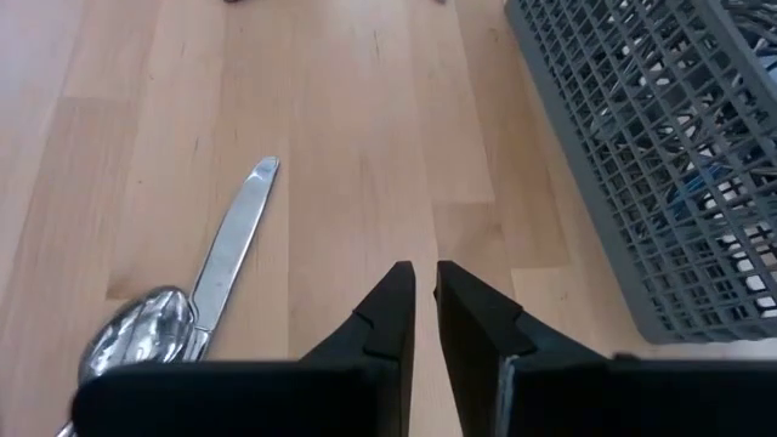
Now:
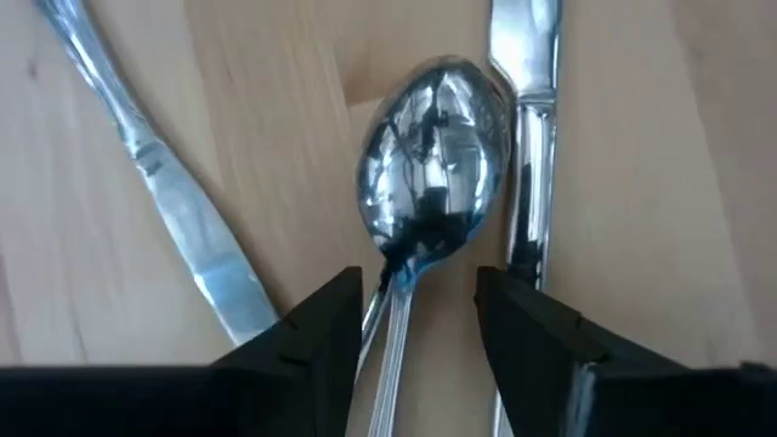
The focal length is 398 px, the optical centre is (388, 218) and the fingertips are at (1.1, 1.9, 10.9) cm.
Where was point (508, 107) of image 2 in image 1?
[190, 324]
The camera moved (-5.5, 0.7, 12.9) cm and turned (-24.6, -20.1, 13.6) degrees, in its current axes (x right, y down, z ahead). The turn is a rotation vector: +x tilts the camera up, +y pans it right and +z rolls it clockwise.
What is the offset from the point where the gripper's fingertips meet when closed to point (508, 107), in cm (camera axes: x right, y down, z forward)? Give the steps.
Same point in image 1: (190, 324)
Lens distortion: small
With the camera's turn undone = (190, 324) rotated by (24.6, 20.1, -13.6) degrees = (355, 171)
Parallax in x = 355 - 508 = -153 px
Pixels from centre = 355 - 388 = -33 px
Depth = (focal length × move right - pixels from centre × move ahead) / parallax = (398 × (-5.5) - (-33) × 12.9) / (-153) = (-2189 - (-425.7)) / (-153) = -1763.3 / (-153) = 11.5 cm
Right of the camera = (x - centre x) × depth / focal length = (508 - 388) × 11.5 / 398 = 3.5 cm
Down from the camera = (y - centre y) × depth / focal length = (107 - 218) × 11.5 / 398 = -3.2 cm
Offset = (right, down, depth) - fingertips = (3.5, -3.2, 11.5) - (1.1, 1.9, 10.9) = (2.4, -5.1, 0.6) cm
Is that point where the fingertips would close? no
